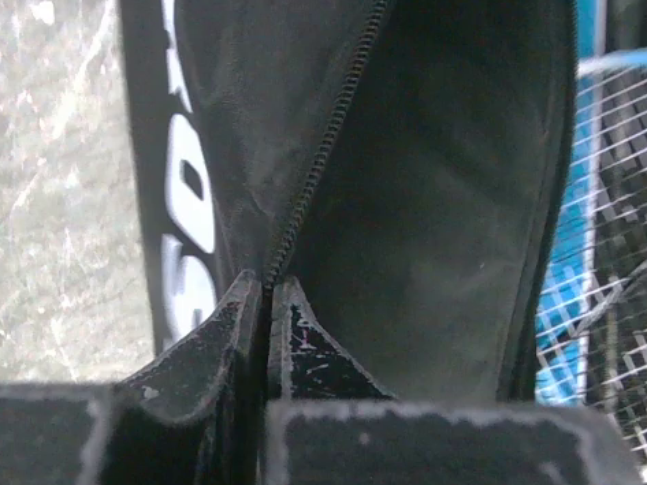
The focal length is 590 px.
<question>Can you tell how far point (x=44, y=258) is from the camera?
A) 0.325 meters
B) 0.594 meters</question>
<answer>A)</answer>
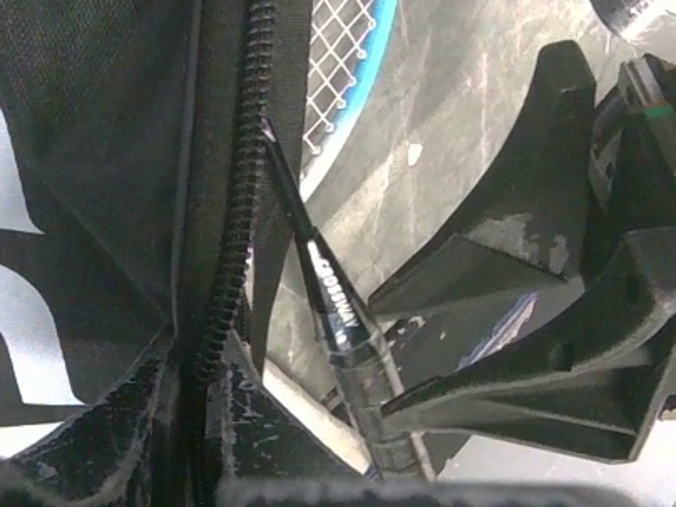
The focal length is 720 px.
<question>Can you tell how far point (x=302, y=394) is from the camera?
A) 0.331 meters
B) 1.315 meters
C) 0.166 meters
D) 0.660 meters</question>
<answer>A)</answer>
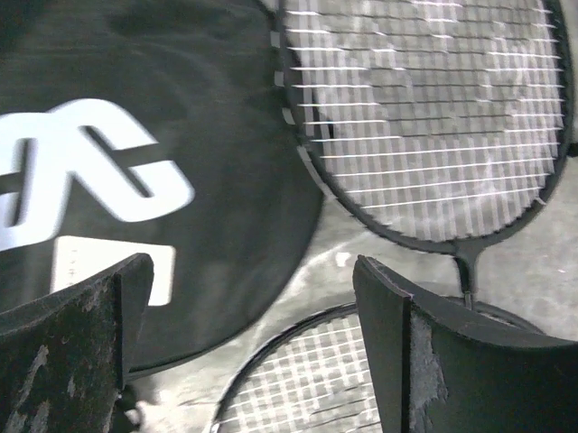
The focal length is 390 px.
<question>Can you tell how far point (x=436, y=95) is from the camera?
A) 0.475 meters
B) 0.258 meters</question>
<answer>B)</answer>
